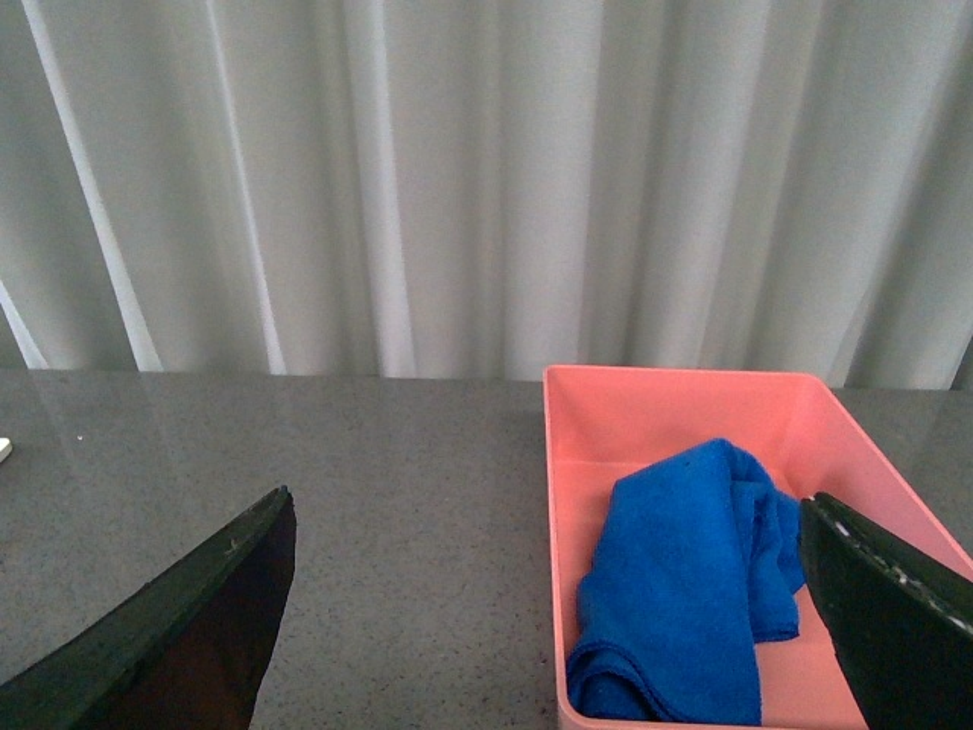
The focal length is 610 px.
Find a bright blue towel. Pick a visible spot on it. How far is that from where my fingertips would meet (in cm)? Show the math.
Where the fingertips would meet: at (534, 508), depth ≈ 10.0 cm
Bright blue towel: at (684, 586), depth ≈ 39.0 cm
Forward = object depth - fingertip depth = 39.0 - 10.0 = 29.0 cm
Right of the fingertips ≈ 12.0 cm
Down from the fingertips ≈ 11.6 cm
Distance = √(forward² + right² + down²) = √(29.0² + 12.0² + 11.6²) = 33.5 cm
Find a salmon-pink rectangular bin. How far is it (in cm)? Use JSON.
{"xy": [684, 403], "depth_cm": 56.1}
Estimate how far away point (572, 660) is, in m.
0.366
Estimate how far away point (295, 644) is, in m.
0.420
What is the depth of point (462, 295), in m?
0.721
